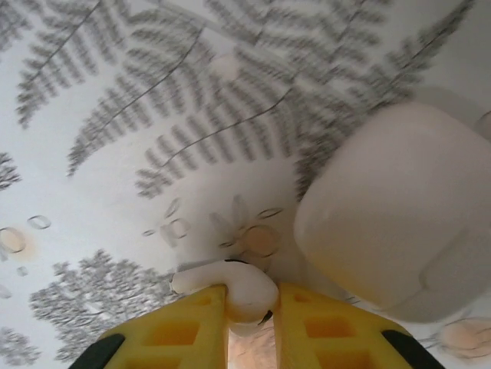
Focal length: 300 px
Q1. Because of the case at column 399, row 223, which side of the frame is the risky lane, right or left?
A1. right

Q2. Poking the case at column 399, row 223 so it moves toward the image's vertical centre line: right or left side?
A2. right

